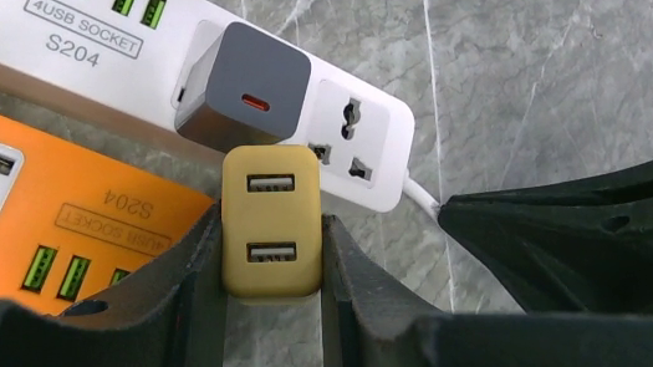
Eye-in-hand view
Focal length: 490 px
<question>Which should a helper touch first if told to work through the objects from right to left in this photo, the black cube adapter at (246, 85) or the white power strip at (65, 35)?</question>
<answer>the black cube adapter</answer>
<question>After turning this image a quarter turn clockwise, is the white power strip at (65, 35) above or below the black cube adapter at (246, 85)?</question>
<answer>above</answer>
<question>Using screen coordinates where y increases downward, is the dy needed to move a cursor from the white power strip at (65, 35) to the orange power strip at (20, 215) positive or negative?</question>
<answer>positive</answer>
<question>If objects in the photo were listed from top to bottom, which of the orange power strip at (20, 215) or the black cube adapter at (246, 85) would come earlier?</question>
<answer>the black cube adapter</answer>
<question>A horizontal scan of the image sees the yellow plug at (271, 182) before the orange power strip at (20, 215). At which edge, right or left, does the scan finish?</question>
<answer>left</answer>
